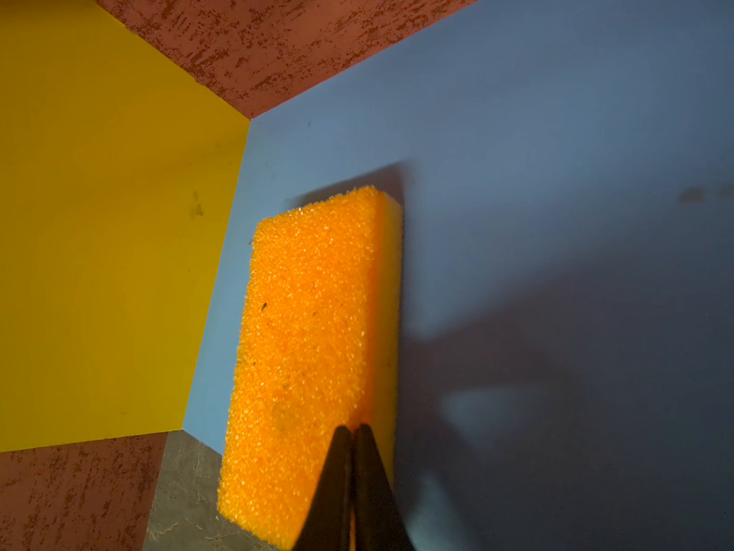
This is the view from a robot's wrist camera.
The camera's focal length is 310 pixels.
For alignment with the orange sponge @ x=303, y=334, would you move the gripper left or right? left
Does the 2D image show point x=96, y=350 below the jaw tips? no
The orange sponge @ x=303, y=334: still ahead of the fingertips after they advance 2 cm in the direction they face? yes
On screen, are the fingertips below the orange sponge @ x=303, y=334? yes
